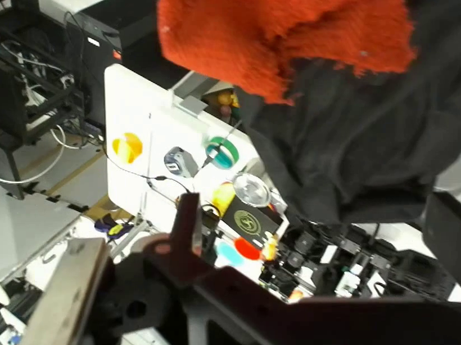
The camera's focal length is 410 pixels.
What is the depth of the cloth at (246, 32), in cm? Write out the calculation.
Actual span ≈ 15.4 cm
Edges: (158, 32), (411, 32)
Span in pixels = 411 − 158 = 253 px
Depth = focal length × actual span ÷ span in pixels = 410 × 15.4 ÷ 253 = 25.0 cm
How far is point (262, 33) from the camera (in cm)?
25.3
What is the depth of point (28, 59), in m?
1.998
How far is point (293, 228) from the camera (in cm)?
86.7
